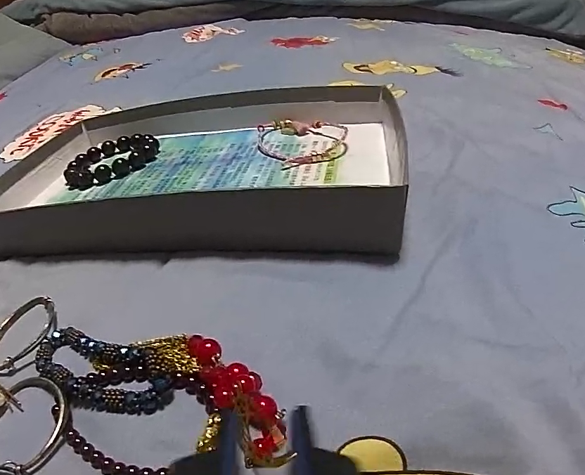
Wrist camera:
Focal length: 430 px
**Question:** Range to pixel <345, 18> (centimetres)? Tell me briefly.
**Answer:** I'd estimate 108.6 cm.

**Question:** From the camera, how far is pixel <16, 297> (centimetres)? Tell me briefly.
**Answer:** Close to 20.8 cm.

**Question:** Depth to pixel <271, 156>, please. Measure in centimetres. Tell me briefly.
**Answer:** 31.8 cm or so.

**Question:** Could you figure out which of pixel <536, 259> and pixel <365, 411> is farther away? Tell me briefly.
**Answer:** Pixel <536, 259>, I'd say.

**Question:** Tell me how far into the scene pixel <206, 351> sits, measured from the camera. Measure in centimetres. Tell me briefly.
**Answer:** Approximately 14.9 cm.

